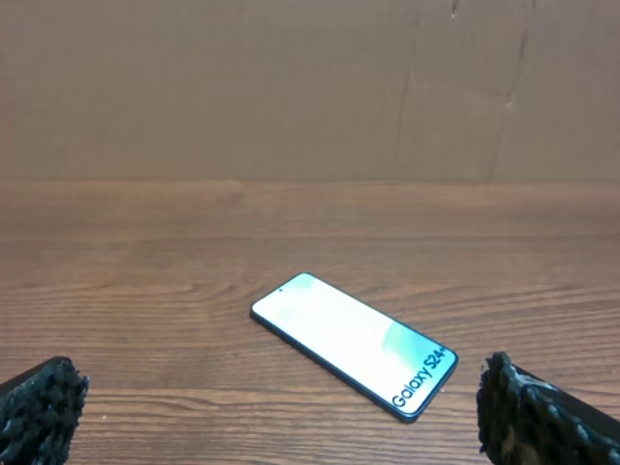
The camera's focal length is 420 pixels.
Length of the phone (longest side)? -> 6.2in
